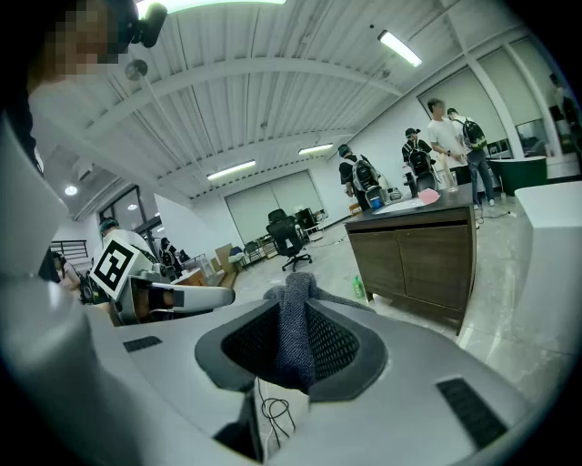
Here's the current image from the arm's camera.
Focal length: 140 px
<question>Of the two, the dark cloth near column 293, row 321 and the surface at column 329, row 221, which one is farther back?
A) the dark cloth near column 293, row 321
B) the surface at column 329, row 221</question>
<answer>B) the surface at column 329, row 221</answer>
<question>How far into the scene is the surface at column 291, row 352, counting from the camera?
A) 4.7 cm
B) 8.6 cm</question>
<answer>B) 8.6 cm</answer>
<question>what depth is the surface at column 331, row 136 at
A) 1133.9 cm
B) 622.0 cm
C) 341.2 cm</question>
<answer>C) 341.2 cm</answer>
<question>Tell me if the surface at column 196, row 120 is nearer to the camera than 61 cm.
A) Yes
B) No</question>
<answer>B) No</answer>
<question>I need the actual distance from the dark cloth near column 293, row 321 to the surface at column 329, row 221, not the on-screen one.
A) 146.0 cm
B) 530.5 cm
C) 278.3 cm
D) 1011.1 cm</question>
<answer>B) 530.5 cm</answer>
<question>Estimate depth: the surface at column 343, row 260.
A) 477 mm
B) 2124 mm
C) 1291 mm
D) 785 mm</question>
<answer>B) 2124 mm</answer>
